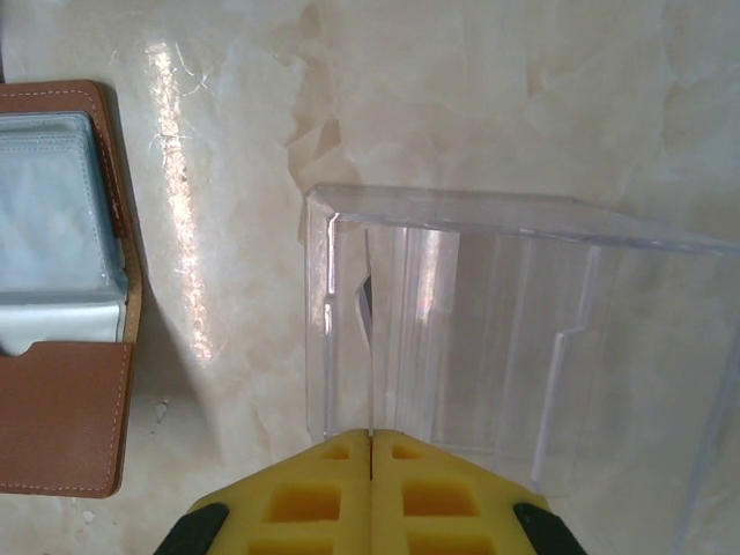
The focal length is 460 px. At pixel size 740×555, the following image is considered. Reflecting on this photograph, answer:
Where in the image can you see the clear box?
(520, 335)

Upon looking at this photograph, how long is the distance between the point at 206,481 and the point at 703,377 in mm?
217

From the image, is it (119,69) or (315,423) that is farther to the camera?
(315,423)

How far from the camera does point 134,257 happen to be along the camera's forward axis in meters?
0.182

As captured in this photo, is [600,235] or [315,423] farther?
[315,423]

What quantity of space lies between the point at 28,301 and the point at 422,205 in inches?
6.37

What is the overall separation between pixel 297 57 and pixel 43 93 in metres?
0.095

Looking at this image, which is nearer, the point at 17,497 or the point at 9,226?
the point at 9,226

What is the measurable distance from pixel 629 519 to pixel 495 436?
0.232 feet

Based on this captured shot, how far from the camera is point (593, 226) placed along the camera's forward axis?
0.147 metres

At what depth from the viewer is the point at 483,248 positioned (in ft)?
0.539

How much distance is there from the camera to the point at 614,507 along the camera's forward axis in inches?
7.57

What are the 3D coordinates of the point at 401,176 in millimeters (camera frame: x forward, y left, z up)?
(162, -11, 38)

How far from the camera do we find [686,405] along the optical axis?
17.5 centimetres

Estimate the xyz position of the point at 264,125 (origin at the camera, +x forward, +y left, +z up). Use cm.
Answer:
(16.2, 3.8, 5.6)

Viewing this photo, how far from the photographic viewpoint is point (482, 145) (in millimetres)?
155

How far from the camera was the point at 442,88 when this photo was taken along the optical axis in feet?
0.497

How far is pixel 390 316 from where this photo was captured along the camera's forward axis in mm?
176
